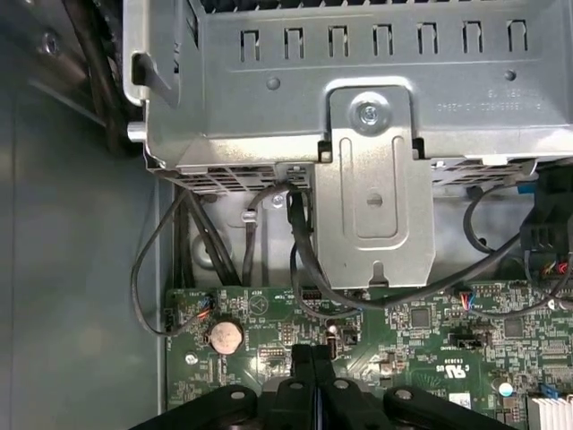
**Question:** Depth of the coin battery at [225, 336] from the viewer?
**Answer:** The coin battery at [225, 336] sits about 22.0 cm away.

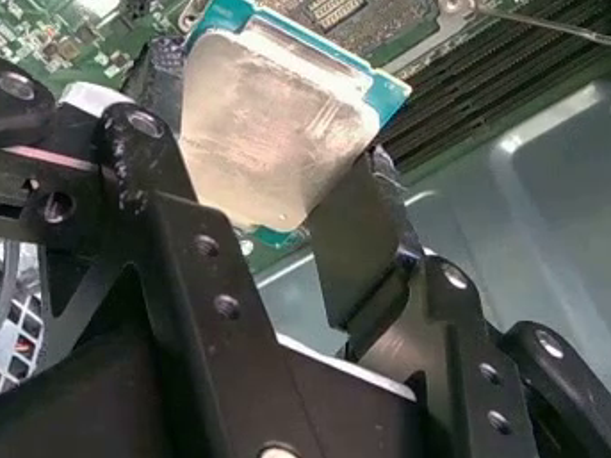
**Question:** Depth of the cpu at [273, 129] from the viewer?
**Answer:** The cpu at [273, 129] sits about 14.5 cm away.

